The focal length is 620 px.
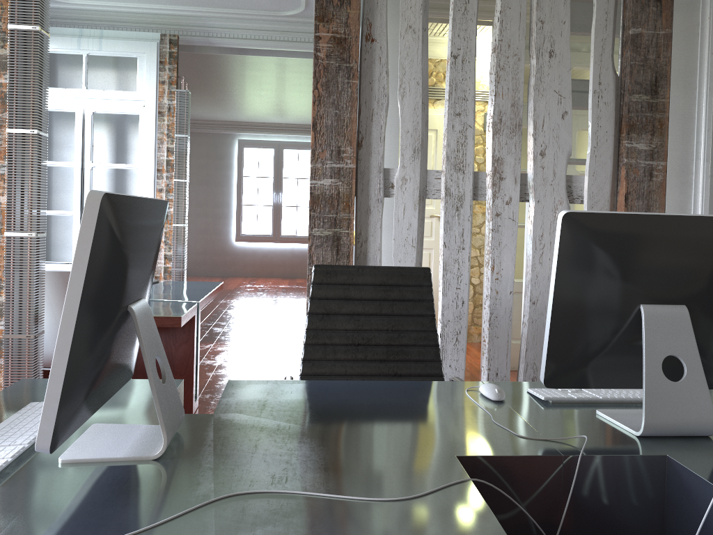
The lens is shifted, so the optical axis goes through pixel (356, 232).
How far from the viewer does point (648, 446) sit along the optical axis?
1269 mm

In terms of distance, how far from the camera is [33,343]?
2.39 metres

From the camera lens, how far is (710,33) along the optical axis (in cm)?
251

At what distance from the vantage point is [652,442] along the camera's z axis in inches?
51.1

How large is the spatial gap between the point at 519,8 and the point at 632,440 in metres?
1.81

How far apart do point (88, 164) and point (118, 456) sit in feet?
15.9

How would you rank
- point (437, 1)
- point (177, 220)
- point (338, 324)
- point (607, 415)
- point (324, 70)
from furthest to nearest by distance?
point (177, 220) > point (437, 1) > point (324, 70) > point (338, 324) > point (607, 415)

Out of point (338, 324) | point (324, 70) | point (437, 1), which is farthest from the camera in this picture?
point (437, 1)

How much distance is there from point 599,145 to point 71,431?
7.33ft

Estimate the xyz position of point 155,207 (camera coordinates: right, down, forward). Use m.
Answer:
(-0.42, -0.05, 1.29)

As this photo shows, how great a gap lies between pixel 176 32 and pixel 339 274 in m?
4.42

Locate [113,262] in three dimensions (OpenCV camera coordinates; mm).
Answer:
(-405, 49, 1027)

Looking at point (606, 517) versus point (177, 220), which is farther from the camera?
point (177, 220)

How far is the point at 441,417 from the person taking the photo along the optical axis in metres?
1.42

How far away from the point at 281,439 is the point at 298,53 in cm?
540

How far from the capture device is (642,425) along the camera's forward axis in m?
1.31

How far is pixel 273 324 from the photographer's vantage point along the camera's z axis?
269 inches

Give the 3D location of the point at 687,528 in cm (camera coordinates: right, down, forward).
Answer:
(62, 55, 116)

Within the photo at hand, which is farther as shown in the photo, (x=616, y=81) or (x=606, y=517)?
(x=616, y=81)

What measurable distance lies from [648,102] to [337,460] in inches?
81.8

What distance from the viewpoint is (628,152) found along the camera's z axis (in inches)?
99.1

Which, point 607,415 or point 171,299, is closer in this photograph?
point 607,415

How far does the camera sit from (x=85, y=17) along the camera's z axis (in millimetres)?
5616
